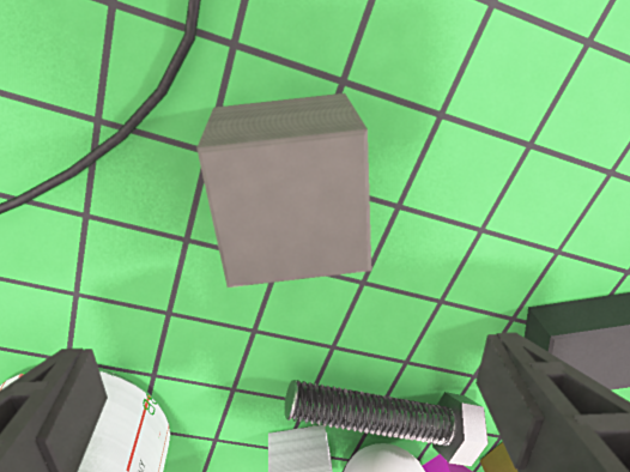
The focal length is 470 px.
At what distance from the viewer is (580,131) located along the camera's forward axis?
0.507 feet

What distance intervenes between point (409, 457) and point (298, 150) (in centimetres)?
15.9

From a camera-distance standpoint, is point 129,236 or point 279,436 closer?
point 129,236

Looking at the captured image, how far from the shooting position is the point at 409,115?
14.7 cm

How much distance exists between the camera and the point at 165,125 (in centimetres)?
14.2

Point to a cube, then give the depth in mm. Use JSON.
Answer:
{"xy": [301, 471], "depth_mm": 194}

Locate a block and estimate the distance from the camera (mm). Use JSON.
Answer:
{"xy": [288, 188], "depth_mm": 113}

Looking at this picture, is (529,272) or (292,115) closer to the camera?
(292,115)

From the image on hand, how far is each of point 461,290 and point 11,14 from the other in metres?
0.170

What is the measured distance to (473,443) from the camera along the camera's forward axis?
19.0cm

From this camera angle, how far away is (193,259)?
0.544 ft

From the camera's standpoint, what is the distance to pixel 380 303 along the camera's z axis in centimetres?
18.3

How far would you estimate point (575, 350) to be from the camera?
17.6 cm

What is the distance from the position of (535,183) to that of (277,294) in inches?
3.92

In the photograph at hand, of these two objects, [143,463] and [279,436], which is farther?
[279,436]

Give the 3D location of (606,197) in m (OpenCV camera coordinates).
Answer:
(0.103, -0.014, 0.168)

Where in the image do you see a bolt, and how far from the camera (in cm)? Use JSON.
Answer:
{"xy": [394, 417], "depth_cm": 19.0}

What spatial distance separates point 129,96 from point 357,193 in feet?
0.245

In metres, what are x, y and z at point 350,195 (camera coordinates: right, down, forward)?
(0.009, -0.010, 0.115)

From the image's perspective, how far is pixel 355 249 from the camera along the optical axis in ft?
0.403
